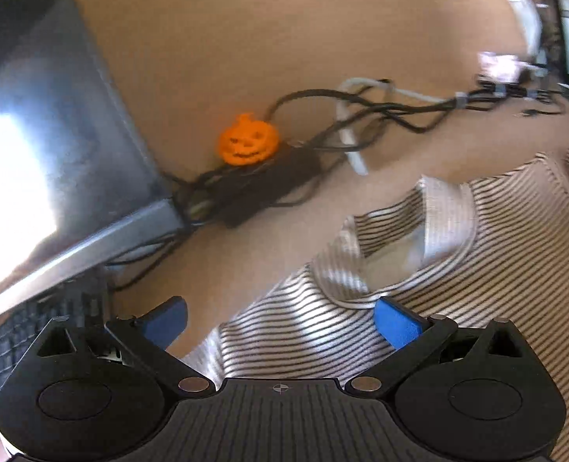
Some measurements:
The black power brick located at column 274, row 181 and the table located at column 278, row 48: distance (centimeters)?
About 13.9 cm
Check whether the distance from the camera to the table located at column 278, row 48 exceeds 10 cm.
Yes
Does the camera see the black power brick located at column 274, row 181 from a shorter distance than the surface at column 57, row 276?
No
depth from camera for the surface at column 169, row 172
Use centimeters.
About 32.3 cm
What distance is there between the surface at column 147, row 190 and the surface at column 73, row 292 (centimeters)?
About 16.3 cm
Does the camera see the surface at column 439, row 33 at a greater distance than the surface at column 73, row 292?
Yes
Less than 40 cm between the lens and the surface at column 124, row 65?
Yes
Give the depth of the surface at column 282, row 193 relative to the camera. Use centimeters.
About 28.3 cm
